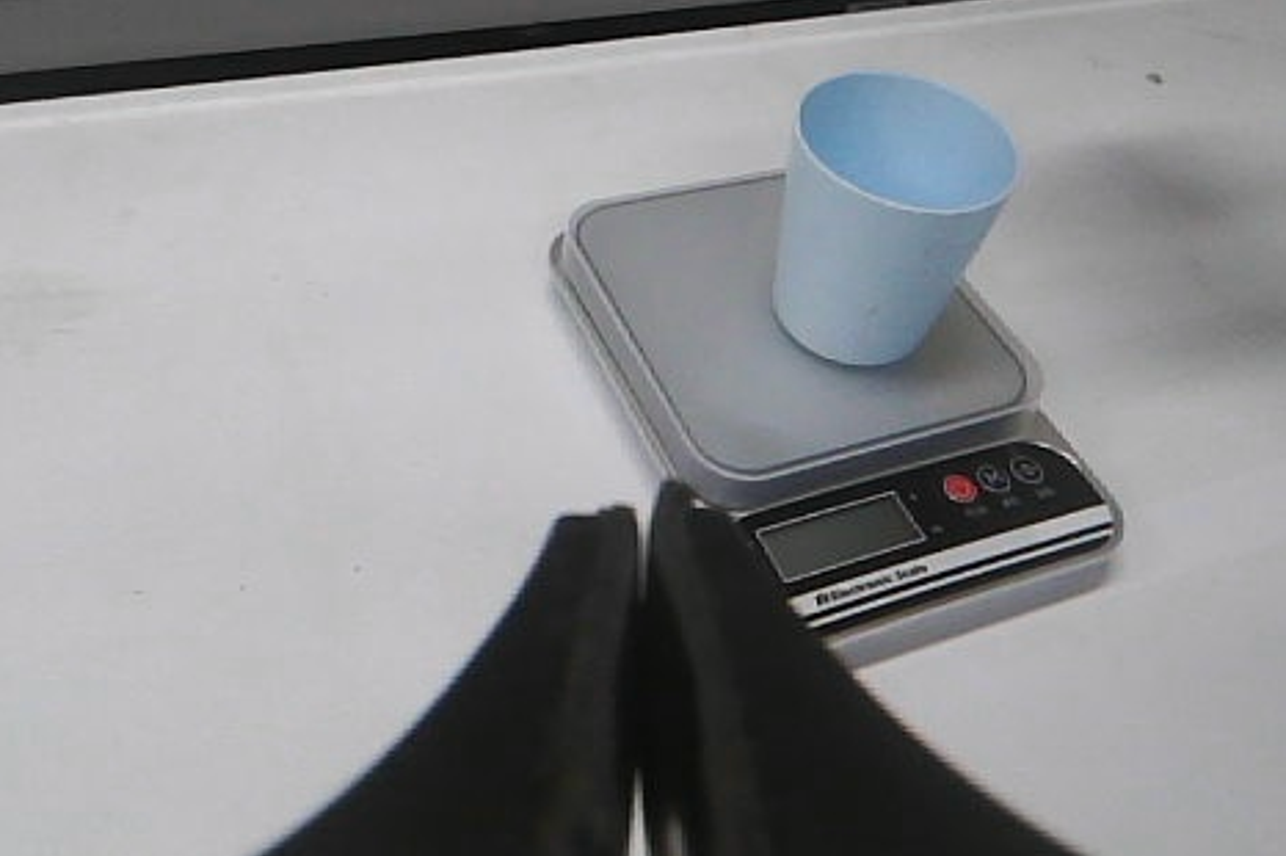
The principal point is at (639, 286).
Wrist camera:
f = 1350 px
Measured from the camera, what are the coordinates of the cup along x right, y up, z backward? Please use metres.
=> 0.094, 0.041, -0.480
